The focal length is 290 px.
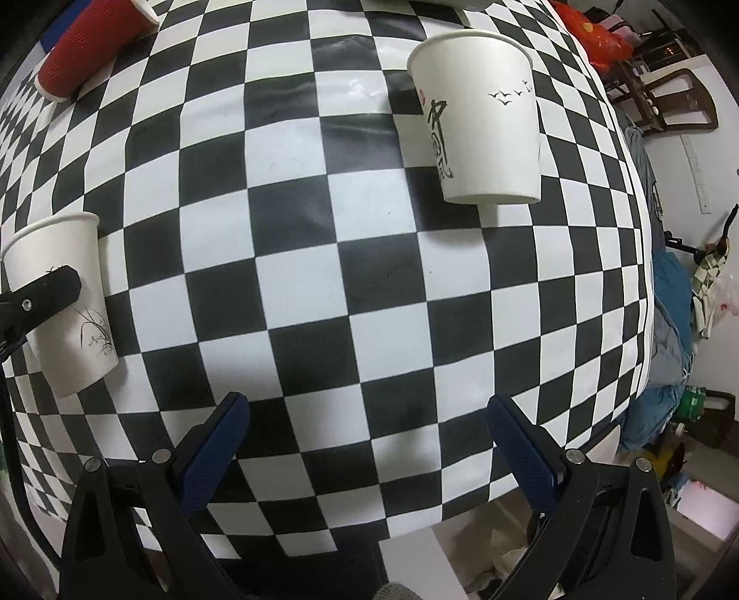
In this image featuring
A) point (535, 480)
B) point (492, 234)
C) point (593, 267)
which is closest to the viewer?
point (535, 480)

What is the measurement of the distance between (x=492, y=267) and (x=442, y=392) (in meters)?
0.081

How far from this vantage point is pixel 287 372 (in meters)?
0.145

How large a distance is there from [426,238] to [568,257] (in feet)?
0.390

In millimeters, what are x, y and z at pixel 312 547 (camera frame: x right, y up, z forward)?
(-42, -181, 163)

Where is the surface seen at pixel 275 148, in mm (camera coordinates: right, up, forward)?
(-49, 89, 129)

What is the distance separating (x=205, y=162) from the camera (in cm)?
12.3

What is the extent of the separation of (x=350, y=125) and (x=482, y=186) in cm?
8.2

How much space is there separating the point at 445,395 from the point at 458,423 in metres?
0.024

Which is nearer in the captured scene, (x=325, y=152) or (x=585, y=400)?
(x=325, y=152)

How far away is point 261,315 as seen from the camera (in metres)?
0.140

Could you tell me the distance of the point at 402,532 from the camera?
6.86 inches

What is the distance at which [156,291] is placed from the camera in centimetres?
12.7

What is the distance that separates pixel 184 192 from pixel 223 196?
1.02 inches

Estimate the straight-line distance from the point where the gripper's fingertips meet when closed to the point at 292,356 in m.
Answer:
0.045

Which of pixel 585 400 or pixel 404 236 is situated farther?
pixel 585 400

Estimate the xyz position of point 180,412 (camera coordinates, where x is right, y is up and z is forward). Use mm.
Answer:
(-111, -59, 137)

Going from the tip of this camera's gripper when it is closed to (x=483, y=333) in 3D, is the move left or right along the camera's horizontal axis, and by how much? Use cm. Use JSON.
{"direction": "right", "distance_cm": 7.0}

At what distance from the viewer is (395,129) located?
0.455 feet

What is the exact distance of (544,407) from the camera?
0.598 ft

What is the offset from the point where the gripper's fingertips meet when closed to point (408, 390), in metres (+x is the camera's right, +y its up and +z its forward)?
(0.023, -0.007, 0.029)

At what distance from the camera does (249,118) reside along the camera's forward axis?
124mm

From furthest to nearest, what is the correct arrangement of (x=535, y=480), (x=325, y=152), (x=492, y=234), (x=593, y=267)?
(x=593, y=267)
(x=492, y=234)
(x=325, y=152)
(x=535, y=480)

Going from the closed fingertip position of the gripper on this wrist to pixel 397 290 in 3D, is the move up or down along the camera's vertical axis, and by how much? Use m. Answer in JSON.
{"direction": "up", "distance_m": 0.049}

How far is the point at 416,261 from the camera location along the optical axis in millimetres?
150

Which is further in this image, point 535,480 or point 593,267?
point 593,267

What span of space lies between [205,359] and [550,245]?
23.0cm
